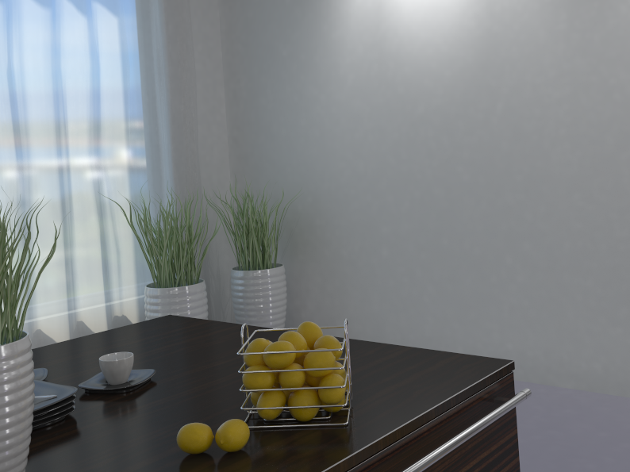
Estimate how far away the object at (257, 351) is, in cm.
135.6
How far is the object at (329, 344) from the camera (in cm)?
139.1
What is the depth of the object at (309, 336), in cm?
144.8
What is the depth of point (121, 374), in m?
1.609
